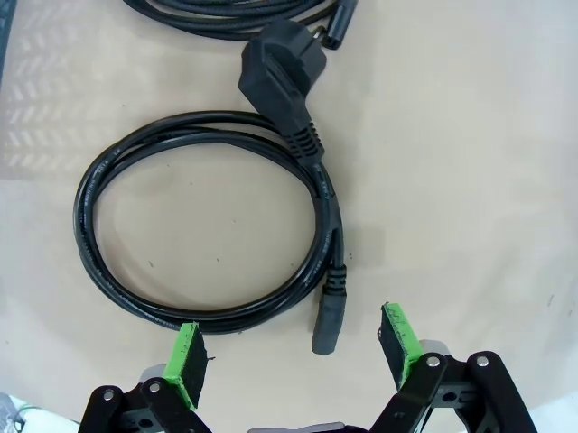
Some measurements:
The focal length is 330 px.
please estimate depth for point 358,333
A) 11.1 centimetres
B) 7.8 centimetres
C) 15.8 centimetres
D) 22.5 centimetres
D)
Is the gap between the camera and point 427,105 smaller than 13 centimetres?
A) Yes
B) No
B)
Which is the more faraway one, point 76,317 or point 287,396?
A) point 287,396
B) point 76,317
A)
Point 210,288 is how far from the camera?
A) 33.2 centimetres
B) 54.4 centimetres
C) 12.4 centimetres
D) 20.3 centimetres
D)
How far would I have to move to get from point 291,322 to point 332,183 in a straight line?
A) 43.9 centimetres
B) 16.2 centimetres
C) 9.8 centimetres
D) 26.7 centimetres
C)
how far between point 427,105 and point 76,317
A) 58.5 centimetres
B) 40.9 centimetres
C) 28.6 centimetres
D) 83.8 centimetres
C)
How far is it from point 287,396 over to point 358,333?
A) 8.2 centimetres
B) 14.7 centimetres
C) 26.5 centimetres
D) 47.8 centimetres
A)
